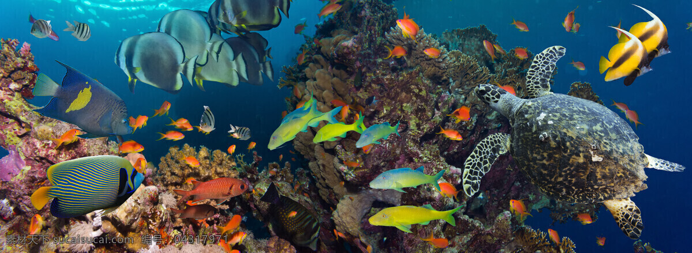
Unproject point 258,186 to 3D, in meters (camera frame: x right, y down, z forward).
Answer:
(-1.56, 1.06, 4.17)

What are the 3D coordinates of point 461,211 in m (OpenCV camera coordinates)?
(2.06, 1.53, 4.20)

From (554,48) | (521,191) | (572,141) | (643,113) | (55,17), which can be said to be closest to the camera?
(572,141)

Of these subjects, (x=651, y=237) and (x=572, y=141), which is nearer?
(x=572, y=141)

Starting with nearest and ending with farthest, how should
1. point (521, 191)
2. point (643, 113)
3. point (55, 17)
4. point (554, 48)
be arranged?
point (554, 48), point (521, 191), point (55, 17), point (643, 113)

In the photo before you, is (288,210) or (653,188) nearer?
(288,210)

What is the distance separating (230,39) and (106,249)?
334 cm

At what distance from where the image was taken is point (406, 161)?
438cm

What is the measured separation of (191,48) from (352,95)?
9.74 ft

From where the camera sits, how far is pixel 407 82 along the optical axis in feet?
15.2

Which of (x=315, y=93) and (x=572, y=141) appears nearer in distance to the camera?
(x=572, y=141)

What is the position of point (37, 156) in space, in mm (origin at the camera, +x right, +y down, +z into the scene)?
(-4120, 401, 3141)

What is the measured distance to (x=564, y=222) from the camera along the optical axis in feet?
21.3

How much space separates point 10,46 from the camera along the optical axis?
3787 mm

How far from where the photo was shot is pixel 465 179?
3.73 metres

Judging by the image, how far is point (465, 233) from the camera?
4125mm

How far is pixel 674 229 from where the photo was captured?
107 feet

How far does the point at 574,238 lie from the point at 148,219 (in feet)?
145

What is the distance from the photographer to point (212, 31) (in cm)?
328

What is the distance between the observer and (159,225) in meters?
2.73

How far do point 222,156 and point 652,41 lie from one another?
5235mm

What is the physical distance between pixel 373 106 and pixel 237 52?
2.53 meters

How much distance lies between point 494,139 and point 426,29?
132 feet
